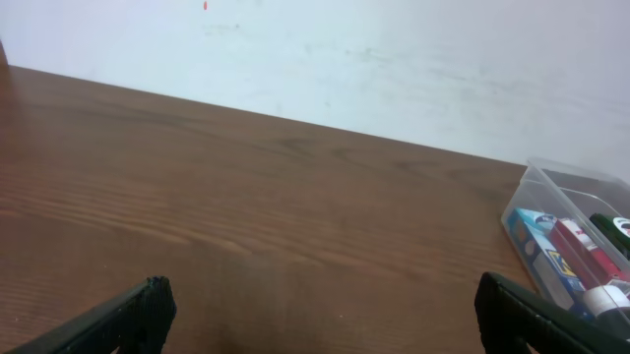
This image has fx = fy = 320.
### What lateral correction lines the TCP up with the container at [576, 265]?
right by 266 millimeters

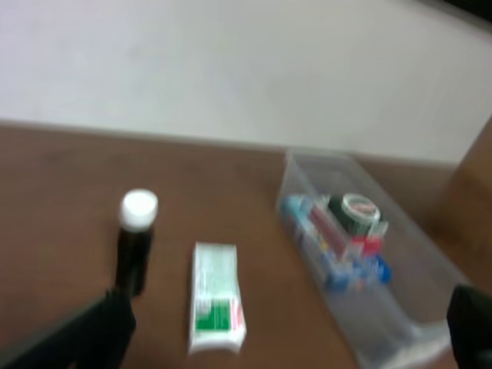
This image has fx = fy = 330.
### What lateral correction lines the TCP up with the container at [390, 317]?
right by 104 millimeters

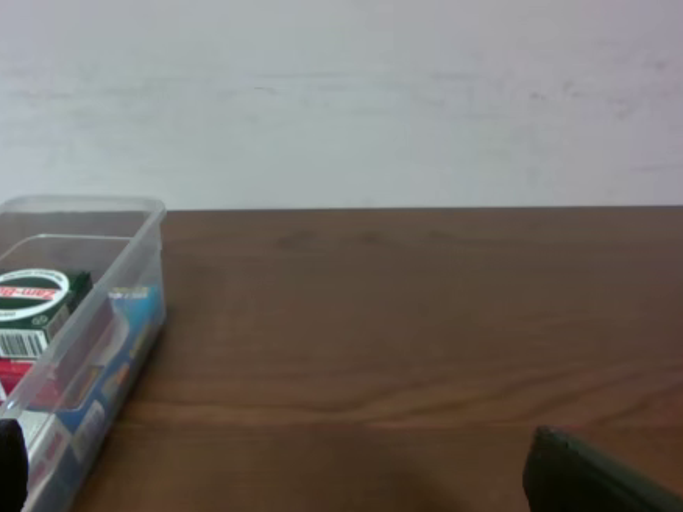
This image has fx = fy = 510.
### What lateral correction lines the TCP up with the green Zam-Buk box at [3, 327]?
left by 146 millimeters

